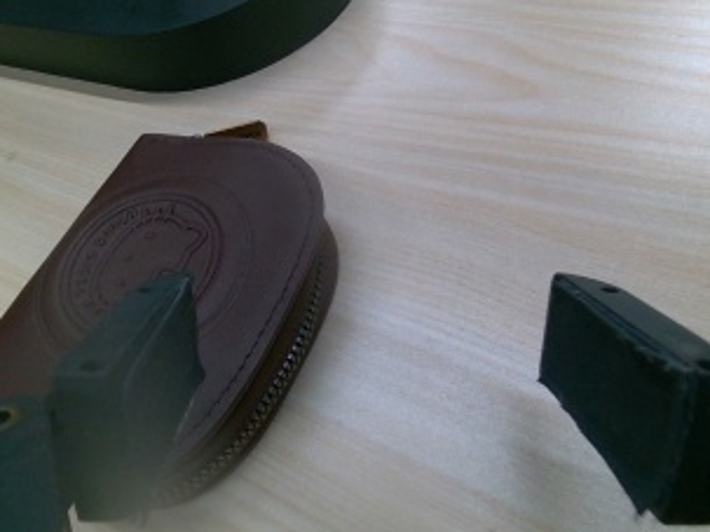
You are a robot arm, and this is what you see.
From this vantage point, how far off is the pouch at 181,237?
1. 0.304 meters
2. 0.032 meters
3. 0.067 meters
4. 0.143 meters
4
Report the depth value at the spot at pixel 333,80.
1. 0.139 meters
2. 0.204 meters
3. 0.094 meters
2
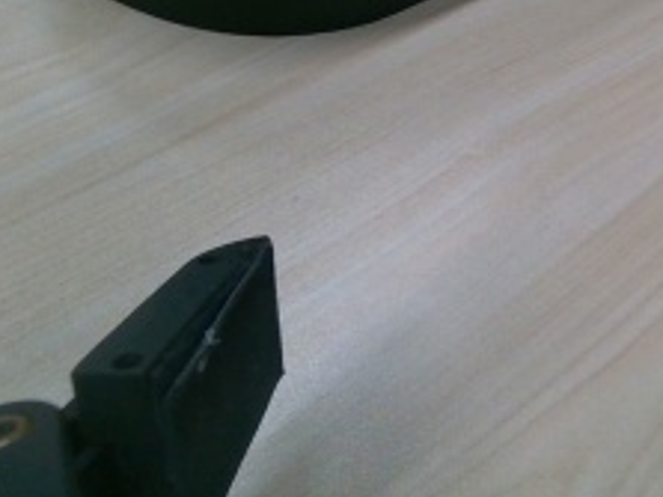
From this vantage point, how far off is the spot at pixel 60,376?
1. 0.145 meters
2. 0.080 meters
1
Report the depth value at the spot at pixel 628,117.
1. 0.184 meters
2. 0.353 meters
1
